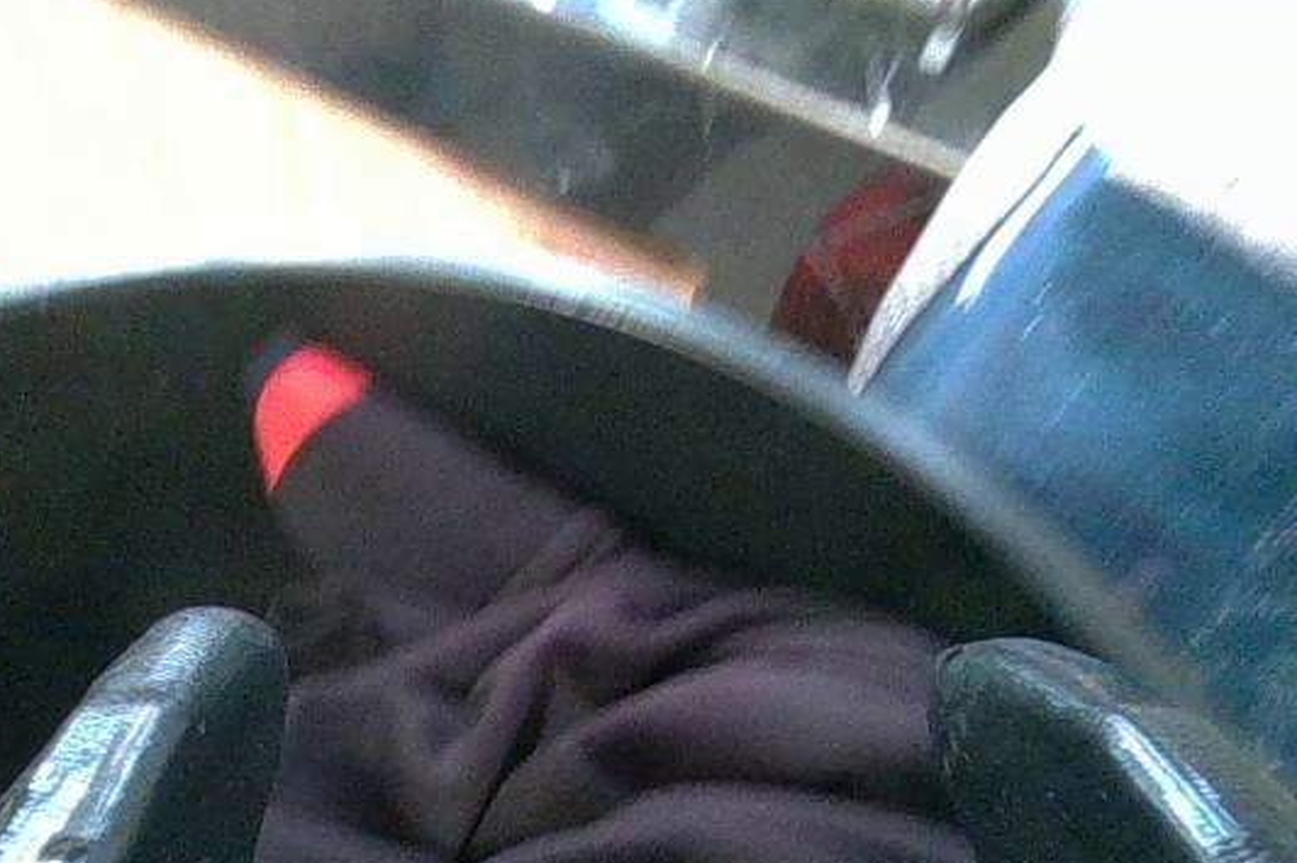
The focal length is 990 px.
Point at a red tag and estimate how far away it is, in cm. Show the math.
Pixel: (305, 403)
Opposite edges: (256, 445), (343, 356)
Size in the image = √((343 - 256)² + (445 - 356)²) = 124 px
Real size ≈ 2.9 cm
Depth = focal length · real size / size in the image = 990 · 2.9 / 124 = 23.2 cm
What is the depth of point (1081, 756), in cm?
7.8
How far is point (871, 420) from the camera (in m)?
0.18
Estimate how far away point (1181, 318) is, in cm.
26.8
